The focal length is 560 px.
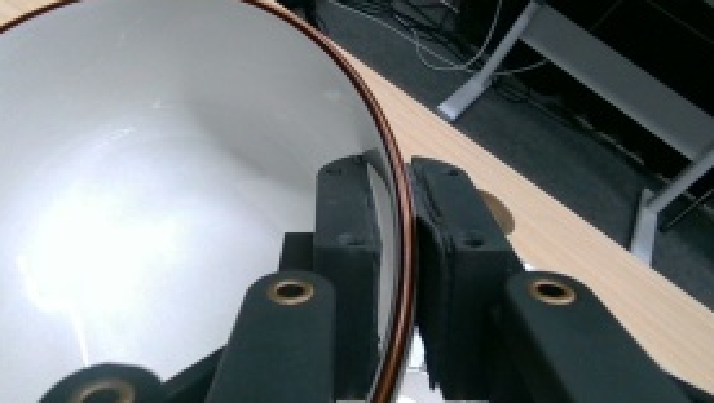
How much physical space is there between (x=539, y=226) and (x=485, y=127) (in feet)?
5.032

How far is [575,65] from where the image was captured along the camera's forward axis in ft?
6.414

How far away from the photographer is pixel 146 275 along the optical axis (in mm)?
143

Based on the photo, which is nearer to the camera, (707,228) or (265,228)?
(265,228)

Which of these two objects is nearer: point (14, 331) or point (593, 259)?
point (14, 331)

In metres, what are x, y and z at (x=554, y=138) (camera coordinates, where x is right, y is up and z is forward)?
(0.760, 0.247, 2.177)

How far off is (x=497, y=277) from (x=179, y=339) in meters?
0.096

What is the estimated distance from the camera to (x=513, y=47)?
205.1 centimetres

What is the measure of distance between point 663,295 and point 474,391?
50.7cm

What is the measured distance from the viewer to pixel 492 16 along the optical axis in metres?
2.116

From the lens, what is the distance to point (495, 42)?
209.9 centimetres

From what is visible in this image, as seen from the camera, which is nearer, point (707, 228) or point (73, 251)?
point (73, 251)

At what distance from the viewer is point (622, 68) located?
1900 mm

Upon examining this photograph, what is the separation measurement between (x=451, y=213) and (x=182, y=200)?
0.085 m

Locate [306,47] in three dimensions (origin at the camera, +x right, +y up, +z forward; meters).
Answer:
(-0.008, 0.026, 0.092)

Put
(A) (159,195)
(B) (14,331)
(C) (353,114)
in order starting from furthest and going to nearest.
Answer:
(A) (159,195) → (B) (14,331) → (C) (353,114)

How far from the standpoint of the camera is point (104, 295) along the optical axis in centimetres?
13.8

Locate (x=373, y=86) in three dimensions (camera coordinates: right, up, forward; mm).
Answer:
(16, 110, 531)

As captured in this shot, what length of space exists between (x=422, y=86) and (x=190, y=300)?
6.202ft

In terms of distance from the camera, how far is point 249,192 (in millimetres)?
143

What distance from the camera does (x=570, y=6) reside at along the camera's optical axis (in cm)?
189.7

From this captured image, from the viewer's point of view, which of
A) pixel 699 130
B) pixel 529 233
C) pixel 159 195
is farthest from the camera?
pixel 699 130

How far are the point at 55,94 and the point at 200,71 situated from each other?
31mm
